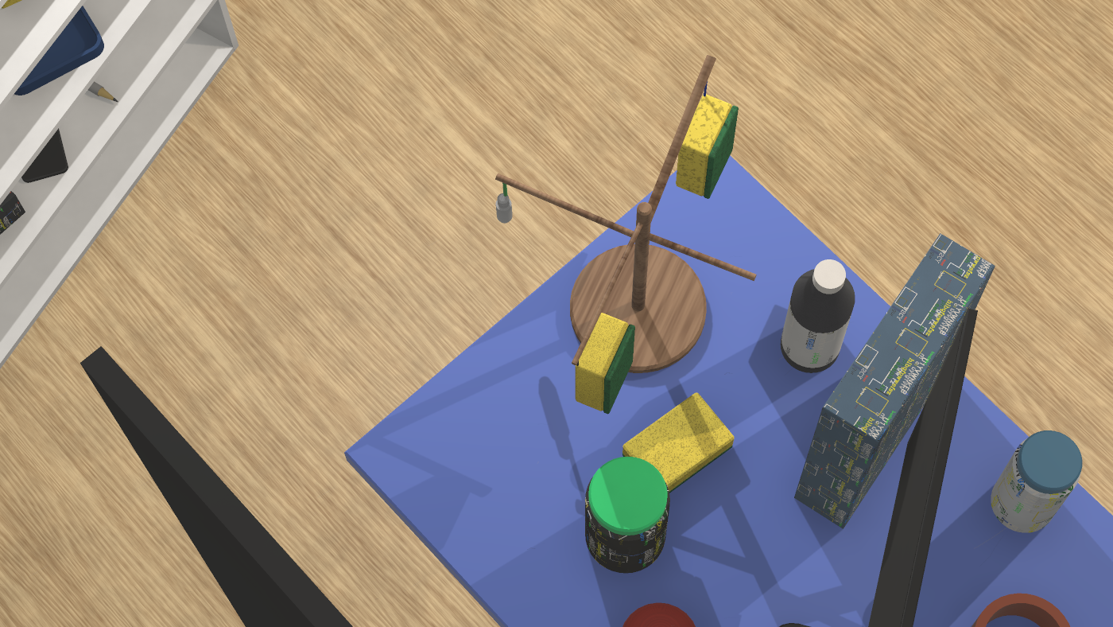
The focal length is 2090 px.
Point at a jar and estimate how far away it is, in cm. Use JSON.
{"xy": [626, 514], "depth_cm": 192.6}
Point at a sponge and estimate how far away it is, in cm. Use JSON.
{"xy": [707, 146], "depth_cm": 199.0}
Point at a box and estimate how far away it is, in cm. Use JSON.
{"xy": [890, 380], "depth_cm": 183.6}
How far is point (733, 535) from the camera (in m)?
2.063
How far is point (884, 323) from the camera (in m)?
1.856
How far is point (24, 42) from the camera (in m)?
2.763
